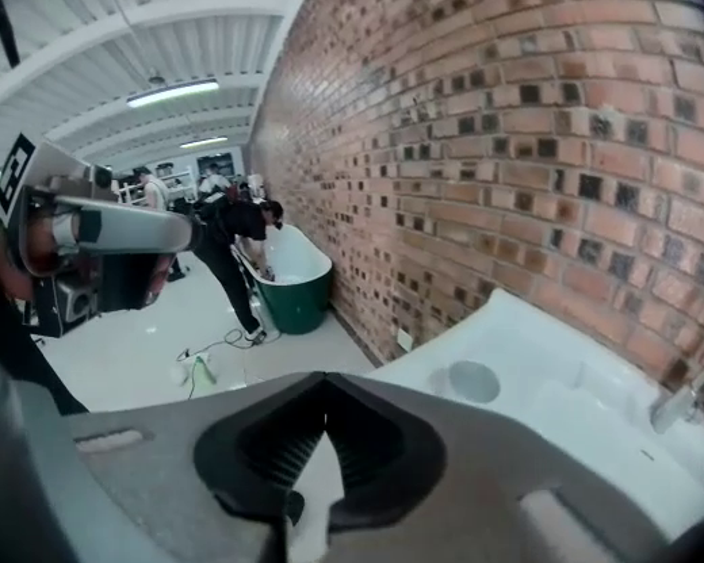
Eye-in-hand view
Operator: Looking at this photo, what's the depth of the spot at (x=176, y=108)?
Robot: roughly 2.08 m
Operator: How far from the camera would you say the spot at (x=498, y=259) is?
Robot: roughly 0.49 m
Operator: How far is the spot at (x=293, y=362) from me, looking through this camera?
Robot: roughly 1.32 m
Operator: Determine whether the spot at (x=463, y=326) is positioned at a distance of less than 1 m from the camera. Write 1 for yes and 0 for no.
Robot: 1
